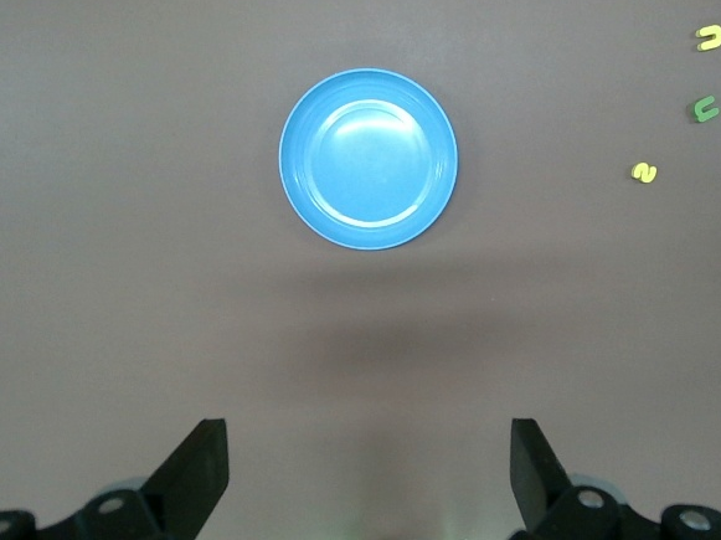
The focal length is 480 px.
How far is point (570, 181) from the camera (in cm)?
55.4
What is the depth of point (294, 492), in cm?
63.8
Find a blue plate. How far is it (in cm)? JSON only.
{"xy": [367, 154], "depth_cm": 54.5}
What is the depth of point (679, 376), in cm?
59.7
